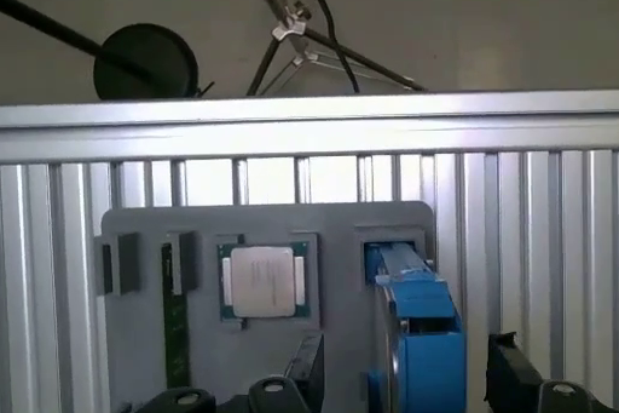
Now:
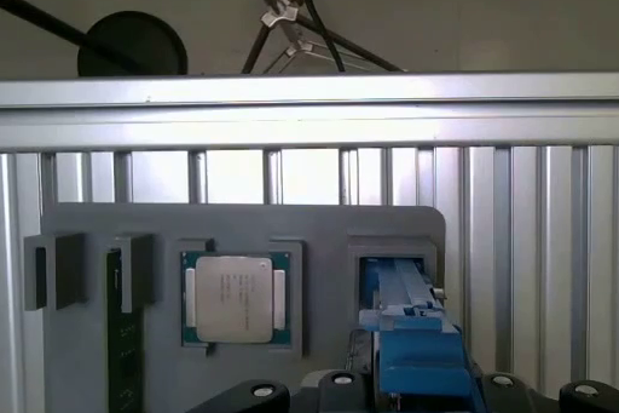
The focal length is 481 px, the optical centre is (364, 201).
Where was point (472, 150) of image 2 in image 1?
[466, 156]
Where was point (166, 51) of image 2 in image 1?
[177, 61]
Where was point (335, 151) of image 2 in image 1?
[353, 158]
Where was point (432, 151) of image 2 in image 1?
[433, 157]
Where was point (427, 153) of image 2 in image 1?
[429, 158]
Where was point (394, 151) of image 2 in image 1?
[402, 158]
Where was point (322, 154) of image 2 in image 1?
[342, 160]
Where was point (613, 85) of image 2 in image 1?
[582, 100]
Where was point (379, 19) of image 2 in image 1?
[379, 28]
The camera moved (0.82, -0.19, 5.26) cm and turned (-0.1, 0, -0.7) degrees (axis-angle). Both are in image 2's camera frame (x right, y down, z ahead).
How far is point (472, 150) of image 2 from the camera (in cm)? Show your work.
Same point in image 1: (466, 156)
Lens distortion: small
With the camera's turn undone = (466, 156) rotated by (0.1, 0, 0.7) degrees = (467, 156)
Disparity in y = 156 - 150 = 6 px, too small to triangulate
Estimated depth ≈ 24.9 cm
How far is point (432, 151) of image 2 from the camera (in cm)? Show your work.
Same point in image 1: (433, 157)
Lens distortion: small
With the camera's turn undone = (433, 157) rotated by (0.1, 0, 0.7) degrees = (434, 157)
Disparity in y = 157 - 151 = 6 px, too small to triangulate
Estimated depth ≈ 25.0 cm
